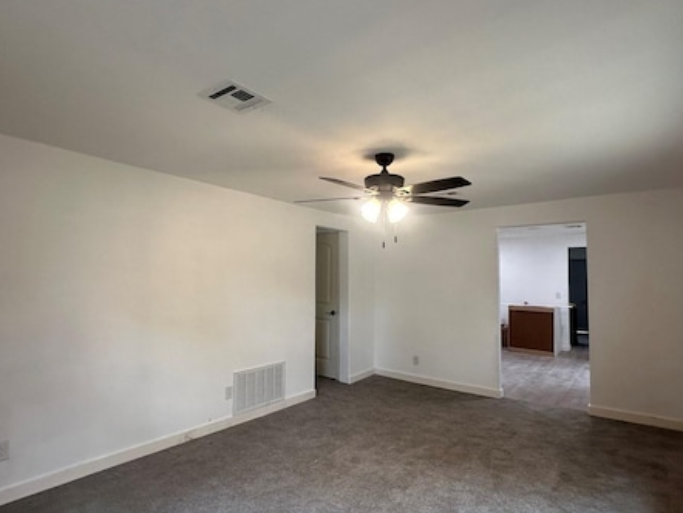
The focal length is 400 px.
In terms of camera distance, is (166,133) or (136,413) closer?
(166,133)

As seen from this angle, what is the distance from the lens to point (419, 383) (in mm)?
5608

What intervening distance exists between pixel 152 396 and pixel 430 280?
373 cm

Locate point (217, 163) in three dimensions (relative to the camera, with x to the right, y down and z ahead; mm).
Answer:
(-972, -722, 3120)

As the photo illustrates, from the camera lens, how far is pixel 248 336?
4.20 m

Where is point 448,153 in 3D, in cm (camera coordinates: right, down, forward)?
(76, -72, 289)

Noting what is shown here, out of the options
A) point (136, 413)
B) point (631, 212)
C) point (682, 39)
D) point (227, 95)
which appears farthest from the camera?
point (631, 212)

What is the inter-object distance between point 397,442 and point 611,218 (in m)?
3.23

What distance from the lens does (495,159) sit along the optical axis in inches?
121

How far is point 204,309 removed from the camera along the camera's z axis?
12.4 ft

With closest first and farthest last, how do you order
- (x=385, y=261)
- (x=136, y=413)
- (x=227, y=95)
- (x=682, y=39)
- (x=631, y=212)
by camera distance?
1. (x=682, y=39)
2. (x=227, y=95)
3. (x=136, y=413)
4. (x=631, y=212)
5. (x=385, y=261)

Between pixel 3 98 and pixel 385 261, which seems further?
pixel 385 261

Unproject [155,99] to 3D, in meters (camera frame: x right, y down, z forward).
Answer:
(-0.95, -0.79, 2.03)

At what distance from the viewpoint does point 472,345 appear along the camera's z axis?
523 cm

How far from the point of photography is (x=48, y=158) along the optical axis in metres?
2.78

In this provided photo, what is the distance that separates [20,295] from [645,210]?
5507 mm

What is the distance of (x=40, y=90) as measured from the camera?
6.36ft

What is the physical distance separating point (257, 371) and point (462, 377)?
8.91 ft

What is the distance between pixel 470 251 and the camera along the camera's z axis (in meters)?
5.30

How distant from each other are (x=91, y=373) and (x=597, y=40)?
3.60m

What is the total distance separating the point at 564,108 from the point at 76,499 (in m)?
3.76

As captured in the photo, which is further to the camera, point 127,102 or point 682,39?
point 127,102

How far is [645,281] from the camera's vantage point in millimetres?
4176
